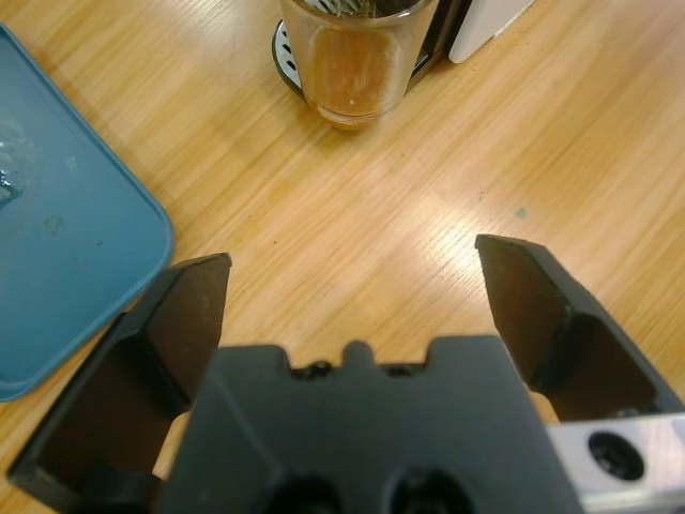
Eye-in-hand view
Estimate the distance between the camera and the point at x=318, y=258. Answer in cm. Around 21.6 cm.
Estimate the distance between the camera and the coffee at pixel x=353, y=95. Answer in cm. Around 16.5 cm.
Estimate the distance between the camera and the point at x=20, y=357. Answer in cm. Around 20.3 cm.
Estimate the distance between the camera and the point at x=488, y=423. Answer in cm. Around 4.3 cm.
Estimate the distance between the camera and the point at x=456, y=394. Answer in cm. Around 4.6 cm.
Estimate the distance between the camera and the point at x=126, y=354. Answer in cm. Around 7.3 cm.
For this image, determine the depth of the point at x=351, y=194. Answer in cm. Around 21.9 cm.
